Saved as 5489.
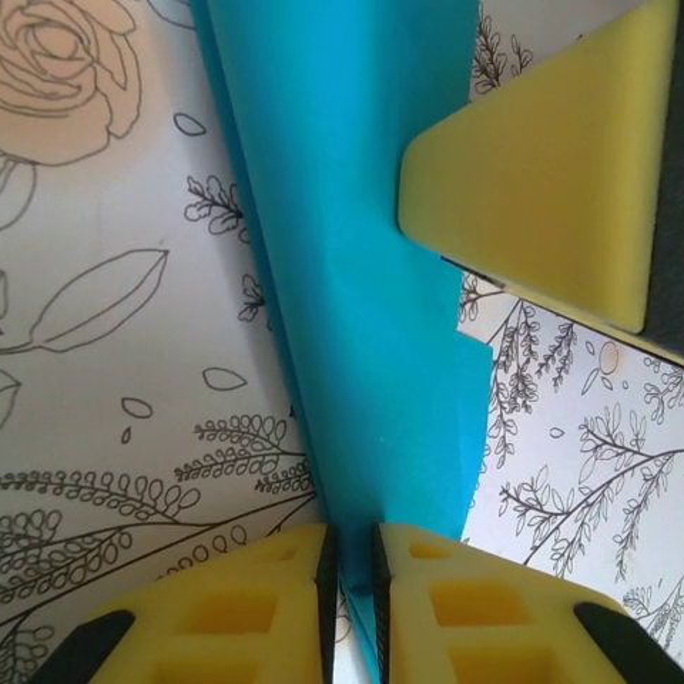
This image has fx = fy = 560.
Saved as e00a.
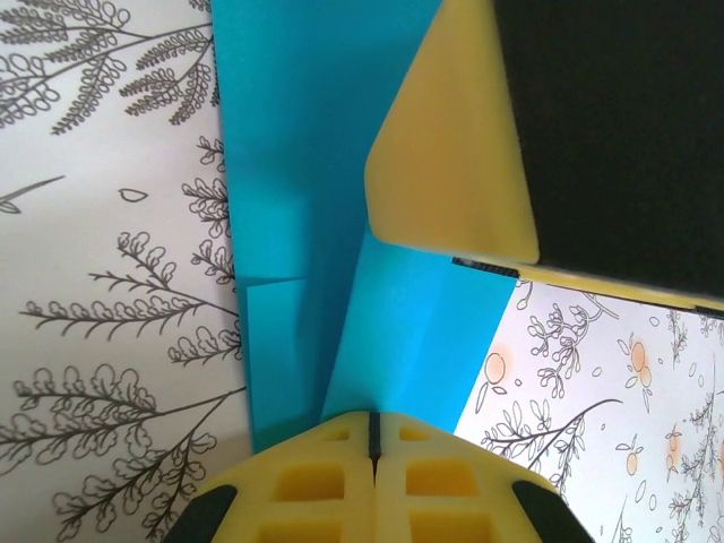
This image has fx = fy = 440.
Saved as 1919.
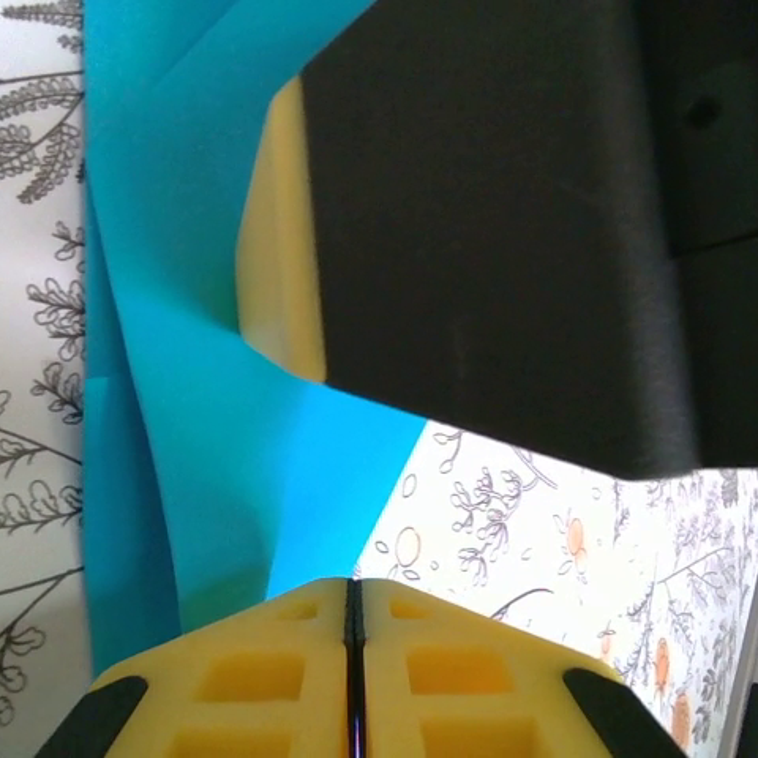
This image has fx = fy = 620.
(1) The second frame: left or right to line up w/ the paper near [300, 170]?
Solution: left
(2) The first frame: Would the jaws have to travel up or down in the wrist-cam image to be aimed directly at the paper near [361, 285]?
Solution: up
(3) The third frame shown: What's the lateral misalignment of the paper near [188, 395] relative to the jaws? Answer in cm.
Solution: left 2.6
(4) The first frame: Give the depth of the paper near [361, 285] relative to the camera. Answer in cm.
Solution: 8.8
